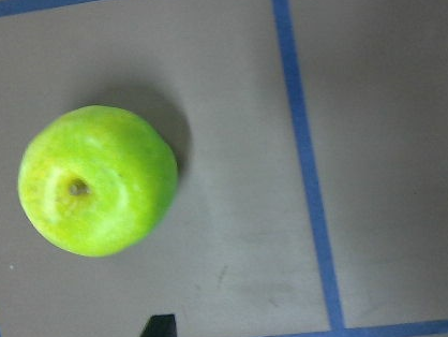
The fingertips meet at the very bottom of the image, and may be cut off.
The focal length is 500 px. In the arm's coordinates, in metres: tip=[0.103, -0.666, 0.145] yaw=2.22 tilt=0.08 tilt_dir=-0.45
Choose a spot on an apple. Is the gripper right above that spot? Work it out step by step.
Apple: pixel (96, 180)
Going straight down, the gripper lands at: (325, 200)
Gap right in the picture ≈ -0.116 m
Gap up in the picture ≈ 0.028 m
Picture right, in the arm's axes = (cos(yaw), sin(yaw)) = (cos(2.22), sin(2.22)) = (-0.605, 0.797)
Picture up, in the arm's axes = (-sin(yaw), cos(yaw)) = (-0.797, -0.605)
Move = gap right × picture right + gap up × picture up = -0.116 × (-0.605, 0.797) + 0.028 × (-0.797, -0.605) = (0.048, -0.109) m
Goal = tip + move = (0.103, -0.666) + (0.048, -0.109) = (0.151, -0.775) m
Distance to move = √(0.048² + (-0.109)²) = 0.119 m
Lined up (within 0.02 m)? 0.119 ≥ 0.02, so no
